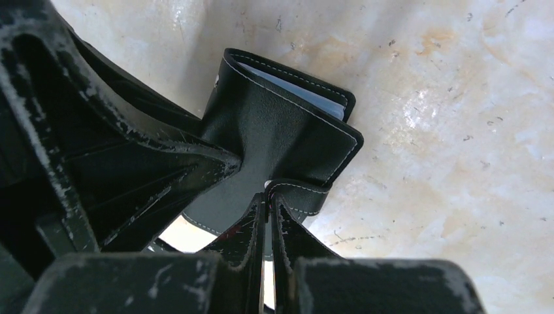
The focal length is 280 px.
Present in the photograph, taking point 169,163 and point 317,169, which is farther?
point 317,169

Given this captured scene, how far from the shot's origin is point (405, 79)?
5.31 inches

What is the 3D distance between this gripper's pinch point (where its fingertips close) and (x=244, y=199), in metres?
0.023

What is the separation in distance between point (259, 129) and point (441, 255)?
0.133 m

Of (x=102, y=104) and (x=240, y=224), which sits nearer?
(x=102, y=104)

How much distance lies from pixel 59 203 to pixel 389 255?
0.568ft

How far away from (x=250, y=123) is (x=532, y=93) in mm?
130

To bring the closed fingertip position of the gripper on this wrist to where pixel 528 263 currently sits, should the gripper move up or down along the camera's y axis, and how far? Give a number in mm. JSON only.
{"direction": "down", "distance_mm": 39}

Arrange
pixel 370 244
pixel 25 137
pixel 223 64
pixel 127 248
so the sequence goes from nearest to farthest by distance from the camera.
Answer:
pixel 25 137 → pixel 127 248 → pixel 223 64 → pixel 370 244

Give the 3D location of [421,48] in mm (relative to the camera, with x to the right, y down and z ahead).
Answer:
(66, -50, 128)

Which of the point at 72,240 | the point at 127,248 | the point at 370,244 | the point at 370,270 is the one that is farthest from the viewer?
the point at 370,244

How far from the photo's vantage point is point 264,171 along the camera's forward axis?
0.505 feet

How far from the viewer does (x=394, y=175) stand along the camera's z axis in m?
0.156

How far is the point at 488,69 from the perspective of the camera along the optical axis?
0.411 ft

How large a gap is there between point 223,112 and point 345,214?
0.095m

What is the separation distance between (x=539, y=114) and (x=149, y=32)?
0.652ft

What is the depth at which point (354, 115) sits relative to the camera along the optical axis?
14.7 centimetres

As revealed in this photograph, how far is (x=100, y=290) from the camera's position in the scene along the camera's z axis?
3.1 cm

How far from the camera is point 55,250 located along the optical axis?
78 millimetres

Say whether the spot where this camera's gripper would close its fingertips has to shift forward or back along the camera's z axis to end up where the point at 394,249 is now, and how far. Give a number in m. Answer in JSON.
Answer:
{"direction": "forward", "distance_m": 0.026}

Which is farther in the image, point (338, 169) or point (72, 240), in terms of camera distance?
point (338, 169)

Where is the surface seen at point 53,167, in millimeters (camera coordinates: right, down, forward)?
(-51, 2, 64)

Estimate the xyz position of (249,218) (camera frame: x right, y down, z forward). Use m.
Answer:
(-0.010, 0.022, 0.104)

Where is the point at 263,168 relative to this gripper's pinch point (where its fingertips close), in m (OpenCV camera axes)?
(-0.003, -0.015, 0.004)

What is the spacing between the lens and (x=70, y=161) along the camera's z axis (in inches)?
2.98

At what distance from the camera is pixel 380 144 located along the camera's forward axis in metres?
0.150

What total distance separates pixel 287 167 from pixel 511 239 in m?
0.131
